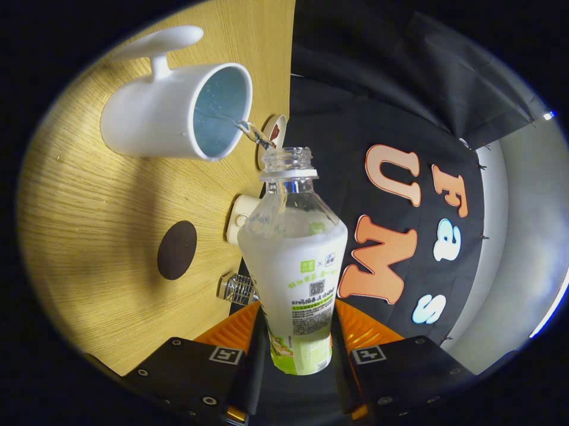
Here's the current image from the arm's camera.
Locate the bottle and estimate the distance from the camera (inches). (294, 266), 3 inches
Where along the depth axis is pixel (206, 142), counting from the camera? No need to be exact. 5 inches from the camera.
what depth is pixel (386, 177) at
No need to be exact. Its depth is about 30 inches.
